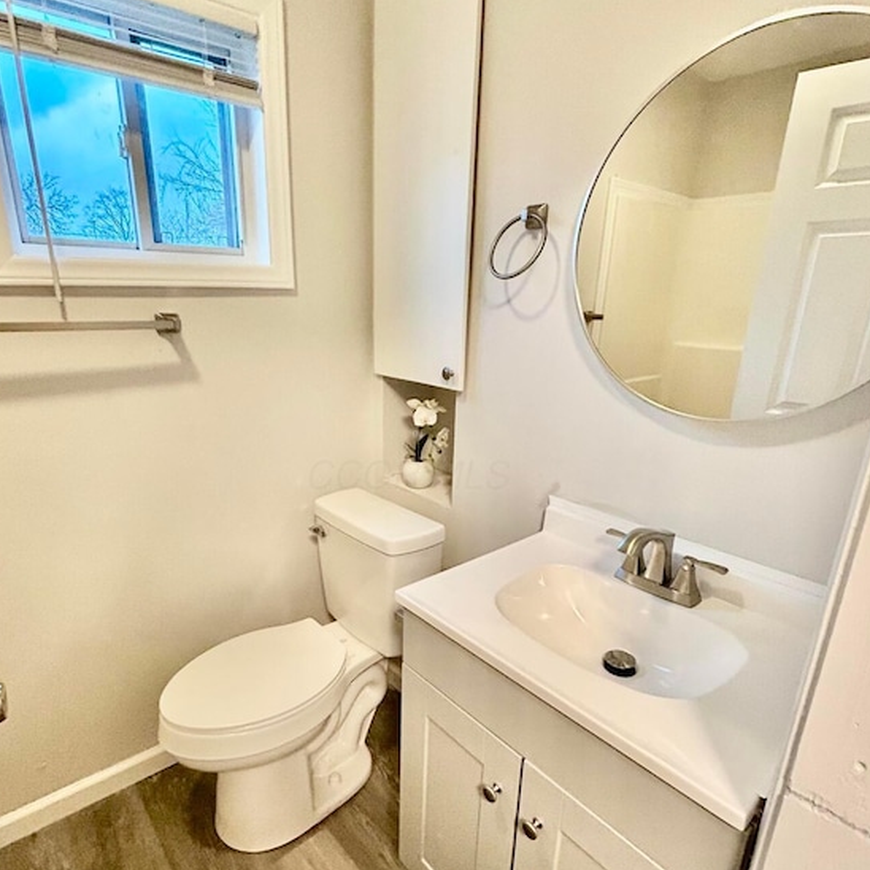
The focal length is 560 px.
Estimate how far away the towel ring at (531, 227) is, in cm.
125.5
